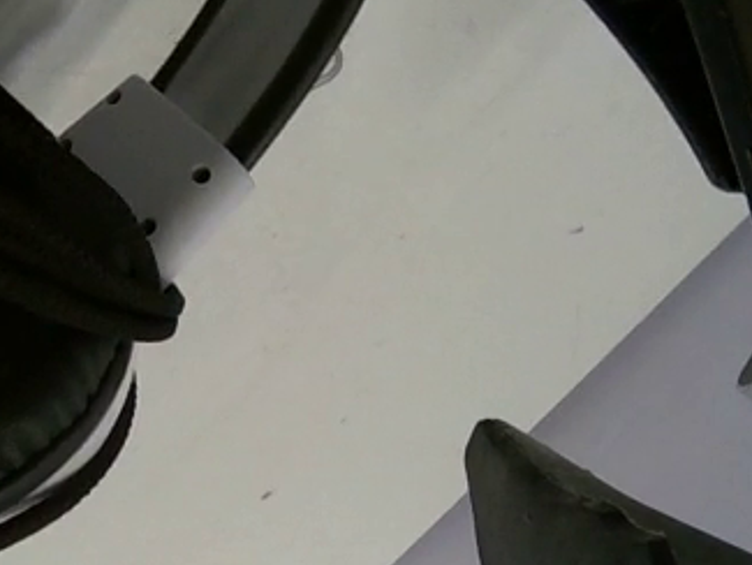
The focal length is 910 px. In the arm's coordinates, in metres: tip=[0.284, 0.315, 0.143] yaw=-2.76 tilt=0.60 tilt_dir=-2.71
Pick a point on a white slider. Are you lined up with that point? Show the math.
White slider: pixel (165, 167)
Spot straight below the gripper: (128, 323)
Gap right in the picture ≈ 0.028 m
Gap up in the picture ≈ 0.002 m
Picture right, in the arm's axes = (cos(yaw), sin(yaw)) = (cos(-2.76), sin(-2.76)) = (-0.928, -0.372)
Picture up, in the arm's axes = (-sin(yaw), cos(yaw)) = (0.372, -0.928)
Move = gap right × picture right + gap up × picture up = 0.028 × (-0.928, -0.372) + 0.002 × (0.372, -0.928) = (-0.025, -0.012) m
Target = tip + move = (0.284, 0.315) + (-0.025, -0.012) = (0.259, 0.303) m
Distance to move = √((-0.025)² + (-0.012)²) = 0.028 m
Lined up (within 0.02 m)? 0.028 ≥ 0.02, so no
